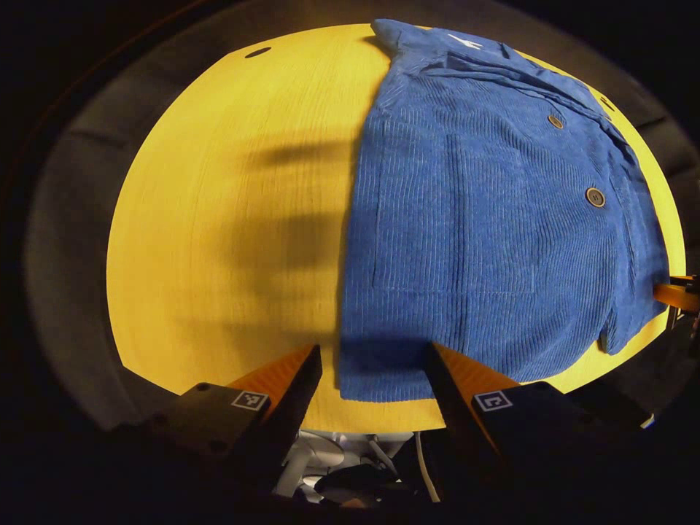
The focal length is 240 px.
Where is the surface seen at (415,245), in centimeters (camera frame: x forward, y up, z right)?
(14.9, 1.3, 4.3)

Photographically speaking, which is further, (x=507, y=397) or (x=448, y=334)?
(x=448, y=334)

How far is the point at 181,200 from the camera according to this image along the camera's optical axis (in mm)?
193

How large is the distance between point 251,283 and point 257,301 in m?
0.017

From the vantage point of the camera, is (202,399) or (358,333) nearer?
(202,399)

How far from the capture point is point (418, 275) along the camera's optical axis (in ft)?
0.483

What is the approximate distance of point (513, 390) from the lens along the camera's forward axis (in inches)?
2.53

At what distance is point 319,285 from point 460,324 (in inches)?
4.01

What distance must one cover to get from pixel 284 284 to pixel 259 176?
107 millimetres

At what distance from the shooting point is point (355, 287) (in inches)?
6.03

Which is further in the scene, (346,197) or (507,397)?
(346,197)

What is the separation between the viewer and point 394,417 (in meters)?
0.144

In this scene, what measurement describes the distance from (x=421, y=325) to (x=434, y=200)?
9.8 centimetres

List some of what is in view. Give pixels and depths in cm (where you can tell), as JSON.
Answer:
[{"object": "blue corduroy garment", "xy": [491, 218], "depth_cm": 14.3}, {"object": "bench", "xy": [221, 218]}]

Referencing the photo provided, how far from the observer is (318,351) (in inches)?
5.73

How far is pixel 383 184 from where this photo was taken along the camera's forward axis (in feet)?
0.510

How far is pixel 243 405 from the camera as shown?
69 millimetres

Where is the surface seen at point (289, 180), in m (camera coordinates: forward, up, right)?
(0.172, 0.074, -0.050)
